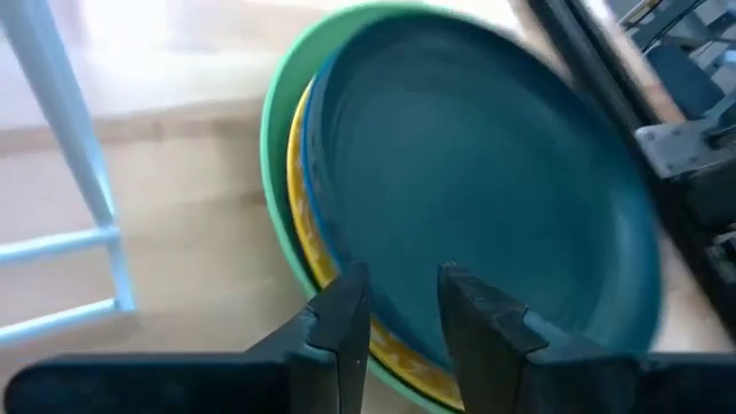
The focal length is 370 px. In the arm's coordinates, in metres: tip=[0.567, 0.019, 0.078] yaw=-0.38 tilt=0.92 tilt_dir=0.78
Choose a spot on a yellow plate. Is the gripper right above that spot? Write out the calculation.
Yellow plate: at (298, 198)
Where the gripper would land: (317, 318)
Offset right in the picture ~ -0.025 m
Offset up in the picture ~ 0.036 m
Picture right, in the arm's axes = (cos(yaw), sin(yaw)) = (cos(-0.38), sin(-0.38)) = (0.929, -0.371)
Picture up, in the arm's axes = (-sin(yaw), cos(yaw)) = (0.371, 0.929)
Move = offset right * picture right + offset up * picture up = -0.025 * (0.929, -0.371) + 0.036 * (0.371, 0.929) = (-0.010, 0.043) m
New position = tip + move = (0.567, 0.019) + (-0.010, 0.043) = (0.557, 0.062) m
Distance to move = sqrt((-0.010)**2 + 0.043**2) = 0.044 m
Lined up (within 0.02 m)? 0.044 >= 0.02, so no
